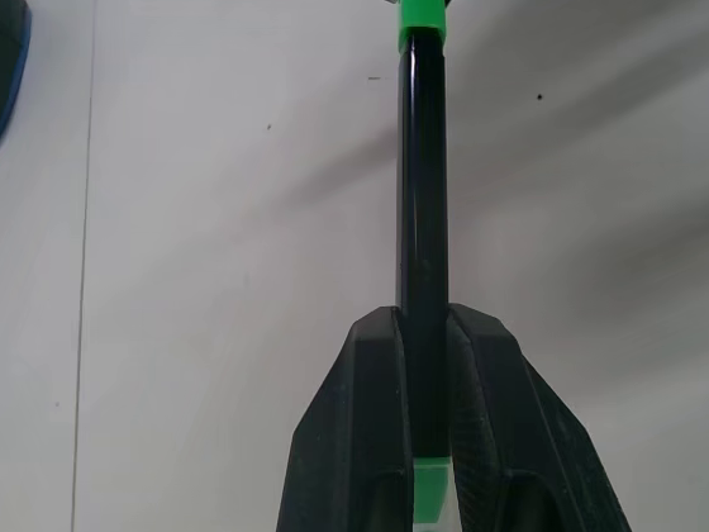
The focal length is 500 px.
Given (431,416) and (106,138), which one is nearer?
(431,416)

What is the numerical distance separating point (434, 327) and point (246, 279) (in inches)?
4.84

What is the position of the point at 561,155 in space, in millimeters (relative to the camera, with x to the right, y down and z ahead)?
(62, -33, 147)

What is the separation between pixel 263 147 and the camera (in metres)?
0.223

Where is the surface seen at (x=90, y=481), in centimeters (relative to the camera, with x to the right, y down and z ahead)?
(-10.9, 9.0, 20.6)

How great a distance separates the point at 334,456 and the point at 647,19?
0.161 meters

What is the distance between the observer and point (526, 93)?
16.0 cm

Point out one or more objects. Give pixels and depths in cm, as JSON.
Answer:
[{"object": "marker", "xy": [422, 191], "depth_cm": 9.8}]

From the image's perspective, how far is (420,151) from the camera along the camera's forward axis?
0.100 meters

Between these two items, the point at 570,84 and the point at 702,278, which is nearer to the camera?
the point at 702,278

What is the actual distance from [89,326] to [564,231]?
0.218 metres

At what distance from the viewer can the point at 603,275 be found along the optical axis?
12.9cm

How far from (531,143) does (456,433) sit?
10.5 centimetres

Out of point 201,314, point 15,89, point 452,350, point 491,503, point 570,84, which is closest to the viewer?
point 491,503

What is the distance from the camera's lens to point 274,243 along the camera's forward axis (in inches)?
7.80

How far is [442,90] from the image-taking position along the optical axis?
4.17 inches

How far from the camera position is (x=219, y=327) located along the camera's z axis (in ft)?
0.648

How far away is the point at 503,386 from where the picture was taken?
67 millimetres
